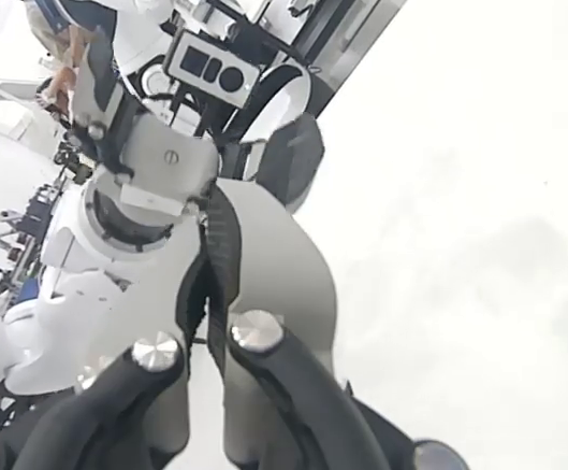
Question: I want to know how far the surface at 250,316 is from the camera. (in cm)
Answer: 8.8 cm.

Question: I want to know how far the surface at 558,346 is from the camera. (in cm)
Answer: 27.8 cm.

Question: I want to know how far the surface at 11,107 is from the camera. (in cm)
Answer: 507.0 cm.

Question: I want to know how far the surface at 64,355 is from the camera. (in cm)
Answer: 55.5 cm.

